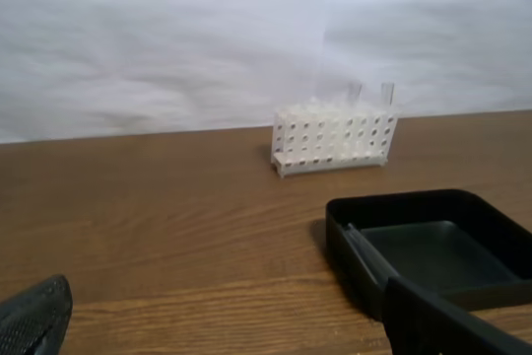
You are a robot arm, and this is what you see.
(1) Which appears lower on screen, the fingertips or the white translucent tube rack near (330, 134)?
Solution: The fingertips.
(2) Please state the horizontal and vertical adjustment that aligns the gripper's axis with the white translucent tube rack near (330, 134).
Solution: 12.9 cm right and 7.5 cm down.
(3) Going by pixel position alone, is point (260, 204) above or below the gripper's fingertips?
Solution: Above.
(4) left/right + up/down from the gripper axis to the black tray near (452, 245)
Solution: 24.1 cm right and 15.0 cm down.
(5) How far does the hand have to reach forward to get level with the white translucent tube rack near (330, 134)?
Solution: 37.7 cm.
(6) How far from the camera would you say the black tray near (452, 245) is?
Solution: 35.3 cm.
